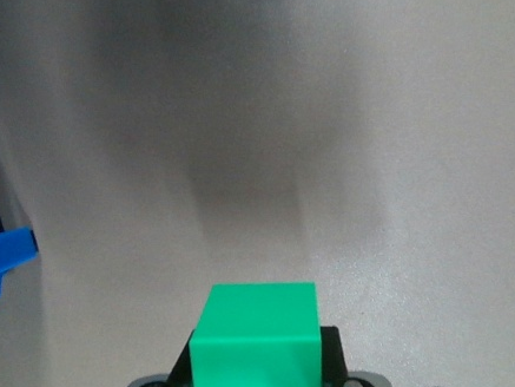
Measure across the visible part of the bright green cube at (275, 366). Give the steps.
Real size ≈ 3.4 cm
Edges: (192, 368), (321, 365)
Size in pixels = √((321 − 192)² + (368 − 365)²) = 129 px
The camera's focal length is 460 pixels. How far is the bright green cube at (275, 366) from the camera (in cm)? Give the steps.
Distance = focal length × real size / size in pixels = 460 × 3.4 / 129 = 12.1 cm
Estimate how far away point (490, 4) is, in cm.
22.1
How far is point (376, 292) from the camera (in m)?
0.236
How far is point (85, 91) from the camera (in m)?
0.233
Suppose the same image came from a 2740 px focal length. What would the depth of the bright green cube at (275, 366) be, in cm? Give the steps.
Distance = focal length × real size / size in pixels = 2740 × 3.4 / 129 = 72.2 cm
